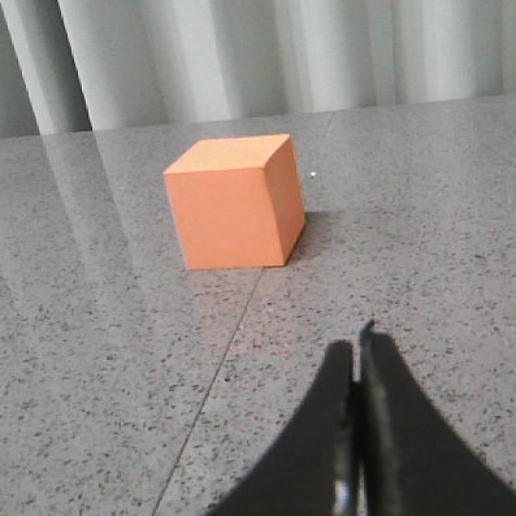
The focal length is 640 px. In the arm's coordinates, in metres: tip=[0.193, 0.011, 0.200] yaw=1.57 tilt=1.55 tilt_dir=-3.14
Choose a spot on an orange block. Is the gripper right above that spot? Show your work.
Orange block: pixel (234, 200)
Spot straight below the gripper: below the image
Error right in the image ≈ -0.076 m
Error up in the image ≈ 0.239 m
Image right, in the arm's axes = (cos(yaw), sin(yaw)) = (cos(1.57), sin(1.57)) = (0.001, 1.000)
Image up, in the arm's axes = (-sin(yaw), cos(yaw)) = (-1.000, 0.001)
Move = error right × image right + error up × image up = -0.076 × (0.001, 1.000) + 0.239 × (-1.000, 0.001) = (-0.239, -0.076) m
Goal = tip + move = (0.193, 0.011) + (-0.239, -0.076) = (-0.046, -0.065) m
Distance to move = √((-0.239)² + (-0.076)²) = 0.251 m
Lined up (within 0.02 m)? 0.251 ≥ 0.02, so no
